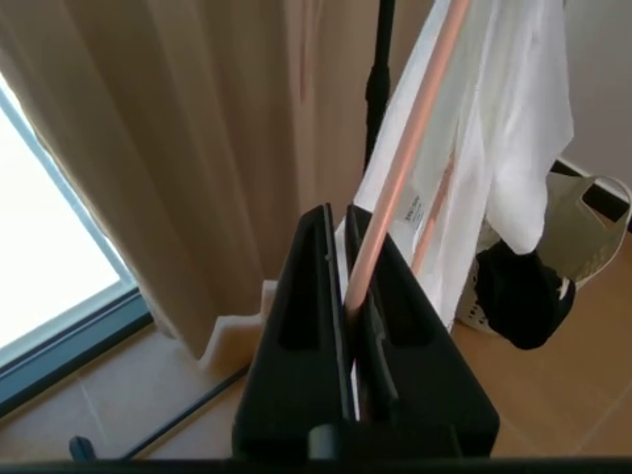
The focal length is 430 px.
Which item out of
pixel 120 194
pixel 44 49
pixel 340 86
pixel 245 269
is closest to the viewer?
pixel 44 49

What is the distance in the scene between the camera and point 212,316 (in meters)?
1.172

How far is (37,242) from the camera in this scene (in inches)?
39.58

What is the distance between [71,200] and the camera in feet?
3.270

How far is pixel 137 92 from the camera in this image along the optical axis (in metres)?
0.648

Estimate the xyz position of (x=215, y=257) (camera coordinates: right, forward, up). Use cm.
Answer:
(-23.8, 100.3, -4.8)

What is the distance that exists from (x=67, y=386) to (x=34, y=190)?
0.566 meters

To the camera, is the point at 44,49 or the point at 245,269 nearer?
the point at 44,49

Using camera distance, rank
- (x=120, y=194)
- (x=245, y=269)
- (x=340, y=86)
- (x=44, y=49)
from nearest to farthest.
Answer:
(x=44, y=49)
(x=120, y=194)
(x=340, y=86)
(x=245, y=269)

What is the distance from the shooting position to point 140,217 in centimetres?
78.2

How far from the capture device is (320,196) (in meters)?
1.089

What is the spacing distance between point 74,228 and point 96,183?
0.470m

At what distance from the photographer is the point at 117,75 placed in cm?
62.1

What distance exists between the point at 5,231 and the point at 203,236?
0.444m

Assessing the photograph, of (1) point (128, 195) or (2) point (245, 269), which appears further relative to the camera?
(2) point (245, 269)

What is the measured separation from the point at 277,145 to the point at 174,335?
531 millimetres

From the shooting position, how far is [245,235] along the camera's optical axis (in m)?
1.062

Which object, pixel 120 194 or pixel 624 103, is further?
pixel 624 103

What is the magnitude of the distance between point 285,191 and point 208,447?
0.661 metres

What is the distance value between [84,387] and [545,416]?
1.220m

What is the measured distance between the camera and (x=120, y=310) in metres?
1.233

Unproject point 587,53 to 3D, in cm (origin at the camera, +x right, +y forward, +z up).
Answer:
(80.5, 128.6, 54.6)

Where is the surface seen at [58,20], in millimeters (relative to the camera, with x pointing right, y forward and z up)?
(-324, 528, 273)
